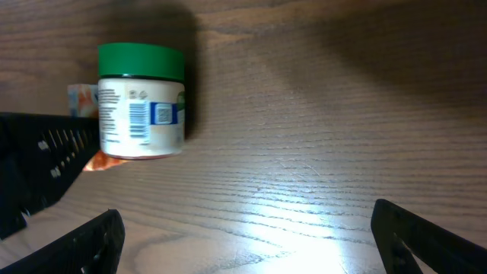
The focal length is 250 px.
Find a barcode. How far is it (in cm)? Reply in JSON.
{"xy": [138, 107], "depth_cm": 17.7}
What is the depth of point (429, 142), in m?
0.167
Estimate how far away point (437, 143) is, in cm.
16.5
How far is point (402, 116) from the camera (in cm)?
17.1
